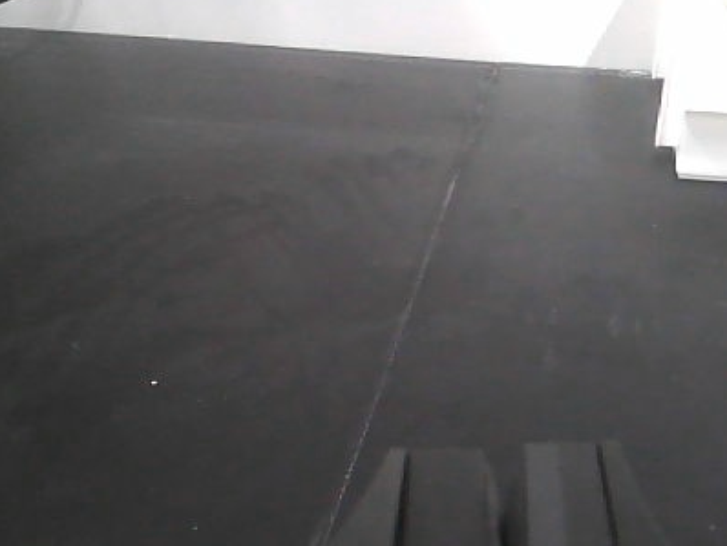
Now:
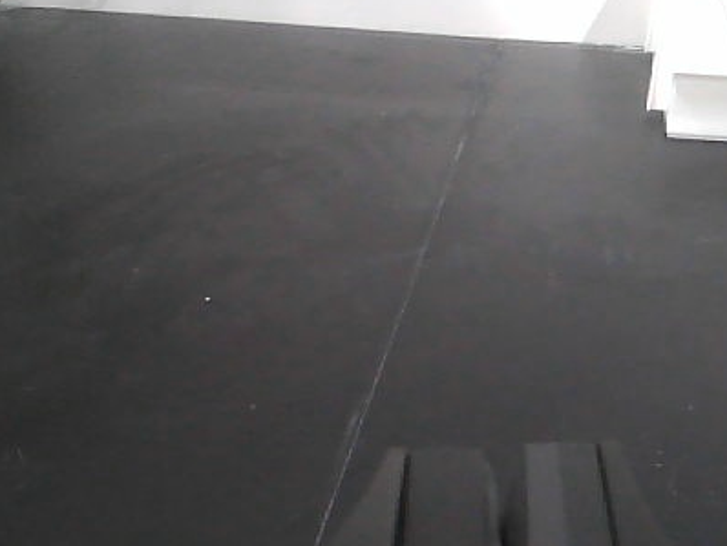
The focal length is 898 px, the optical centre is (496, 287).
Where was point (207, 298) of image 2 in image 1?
[157, 379]
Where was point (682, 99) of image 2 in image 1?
[694, 137]
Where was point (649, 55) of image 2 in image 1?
[657, 82]
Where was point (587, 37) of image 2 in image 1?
[590, 61]
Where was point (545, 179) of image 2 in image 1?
[543, 228]
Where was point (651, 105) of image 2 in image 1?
[659, 140]
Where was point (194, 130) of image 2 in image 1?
[159, 170]
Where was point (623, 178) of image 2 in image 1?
[630, 226]
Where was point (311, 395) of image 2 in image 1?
[268, 506]
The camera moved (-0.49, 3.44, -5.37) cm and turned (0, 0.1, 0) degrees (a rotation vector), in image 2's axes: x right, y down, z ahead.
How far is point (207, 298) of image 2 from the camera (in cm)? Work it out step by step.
Same point in image 1: (157, 379)
Lens distortion: small
Without the rotation = (157, 379) rotated by (0, -0.1, 0) degrees = (155, 379)
Shift in y = 379 − 298 = 81 px
Pixels from centre = 379 − 287 = 92 px
Depth = (focal length × move down − pixels from centre × move ahead) ÷ shift = (898 × 3.44 − 92 × (-5.37)) ÷ 81 = (3089.12 − (-494.04)) ÷ 81 = 3583.16 ÷ 81 = 44.2 cm
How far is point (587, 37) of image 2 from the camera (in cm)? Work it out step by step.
Same point in image 1: (590, 61)
Lens distortion: small
Without the rotation = (590, 61) rotated by (0, -0.1, 0) degrees = (588, 61)
Shift in y = 61 − 37 = 24 px
Pixels from centre = 61 − 287 = -226 px
Depth = (focal length × move down − pixels from centre × move ahead) ÷ shift = (898 × 3.44 − (-226) × (-5.37)) ÷ 24 = (3089.12 − 1213.62) ÷ 24 = 1875.5 ÷ 24 = 78.1 cm
